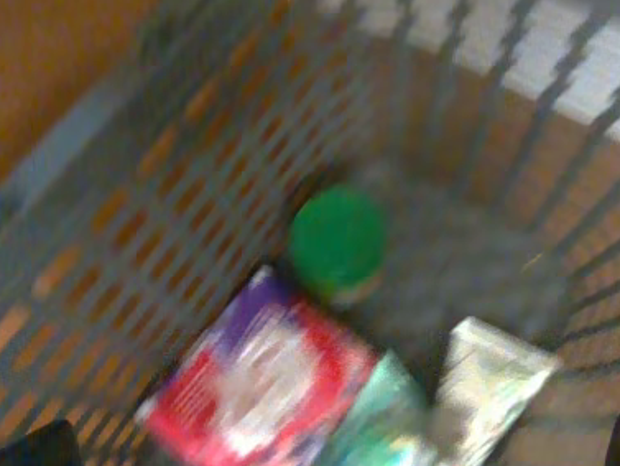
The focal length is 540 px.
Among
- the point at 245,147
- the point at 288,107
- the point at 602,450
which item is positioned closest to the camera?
the point at 602,450

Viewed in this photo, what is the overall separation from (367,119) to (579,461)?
289 mm

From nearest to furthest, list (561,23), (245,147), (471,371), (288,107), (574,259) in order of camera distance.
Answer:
(561,23) < (245,147) < (288,107) < (471,371) < (574,259)

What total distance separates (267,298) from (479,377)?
0.542ft

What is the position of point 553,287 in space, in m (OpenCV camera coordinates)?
(0.203, 0.045, 0.430)

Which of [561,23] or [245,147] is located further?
[245,147]

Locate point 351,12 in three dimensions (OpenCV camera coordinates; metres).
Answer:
(0.027, -0.142, 0.349)

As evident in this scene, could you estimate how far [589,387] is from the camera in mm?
304

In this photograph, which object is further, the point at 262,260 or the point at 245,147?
the point at 262,260

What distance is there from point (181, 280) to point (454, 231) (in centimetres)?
23.9

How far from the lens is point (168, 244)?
318mm

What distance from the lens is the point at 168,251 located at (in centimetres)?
32.1

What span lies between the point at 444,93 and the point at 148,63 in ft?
0.694

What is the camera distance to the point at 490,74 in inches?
13.27

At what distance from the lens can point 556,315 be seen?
16.56 inches

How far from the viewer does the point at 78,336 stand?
288 mm

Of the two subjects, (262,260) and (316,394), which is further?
(262,260)

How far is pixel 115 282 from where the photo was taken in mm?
294

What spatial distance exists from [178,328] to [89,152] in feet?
0.547

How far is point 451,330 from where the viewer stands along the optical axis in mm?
426

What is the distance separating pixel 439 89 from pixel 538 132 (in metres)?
0.074

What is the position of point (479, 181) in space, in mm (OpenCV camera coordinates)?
(139, -42, 432)

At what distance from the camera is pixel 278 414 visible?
1.171 feet
